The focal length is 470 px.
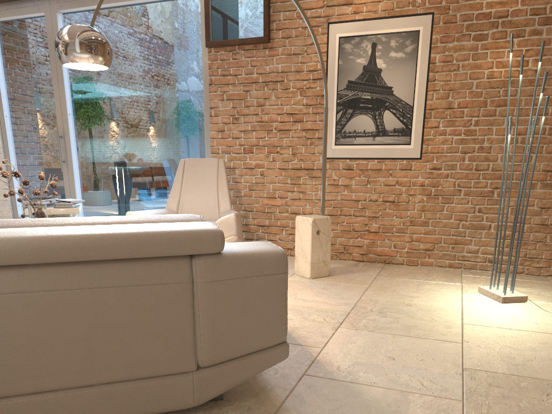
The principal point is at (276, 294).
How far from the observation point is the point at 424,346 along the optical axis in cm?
255

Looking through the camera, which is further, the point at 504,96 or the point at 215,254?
the point at 504,96

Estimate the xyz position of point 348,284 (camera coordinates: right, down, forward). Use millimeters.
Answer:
(590, -79, 3823)

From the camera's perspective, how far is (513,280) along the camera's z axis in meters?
3.38

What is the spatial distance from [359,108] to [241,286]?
10.6 ft

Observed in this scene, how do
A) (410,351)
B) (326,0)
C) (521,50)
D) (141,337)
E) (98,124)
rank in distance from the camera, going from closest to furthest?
(141,337) < (410,351) < (521,50) < (326,0) < (98,124)

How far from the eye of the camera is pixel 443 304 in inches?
131

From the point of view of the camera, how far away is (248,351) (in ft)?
5.95

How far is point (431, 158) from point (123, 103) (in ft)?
11.3

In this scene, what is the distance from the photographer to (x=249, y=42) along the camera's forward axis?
14.7ft

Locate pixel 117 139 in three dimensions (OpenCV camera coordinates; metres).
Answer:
(-1.84, -1.80, 5.45)

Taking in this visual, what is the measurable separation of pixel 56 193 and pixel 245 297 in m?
2.29

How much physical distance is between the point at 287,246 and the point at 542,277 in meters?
2.39

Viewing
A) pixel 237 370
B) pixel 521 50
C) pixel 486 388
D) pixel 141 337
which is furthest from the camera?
pixel 521 50

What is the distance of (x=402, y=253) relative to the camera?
4533mm

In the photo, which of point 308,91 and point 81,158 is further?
point 81,158

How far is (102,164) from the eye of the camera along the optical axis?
5.61 meters

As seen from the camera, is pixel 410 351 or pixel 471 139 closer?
pixel 410 351

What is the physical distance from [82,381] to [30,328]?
0.26 m

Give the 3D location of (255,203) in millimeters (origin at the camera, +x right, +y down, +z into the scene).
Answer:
(-212, -957, 4939)

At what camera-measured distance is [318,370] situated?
7.38ft

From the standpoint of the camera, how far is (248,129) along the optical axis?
15.6 ft

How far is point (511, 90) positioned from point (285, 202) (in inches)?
86.6
